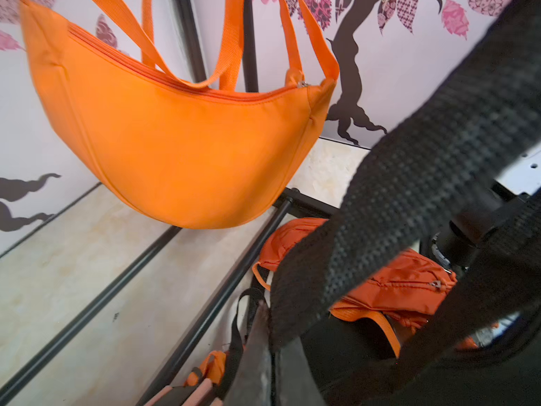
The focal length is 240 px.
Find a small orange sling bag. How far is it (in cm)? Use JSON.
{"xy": [197, 152], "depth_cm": 27.0}
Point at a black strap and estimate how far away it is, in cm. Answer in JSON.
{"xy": [529, 75], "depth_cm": 4.6}
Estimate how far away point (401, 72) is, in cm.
56.4
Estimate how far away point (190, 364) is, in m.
0.315
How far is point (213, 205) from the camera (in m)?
0.285
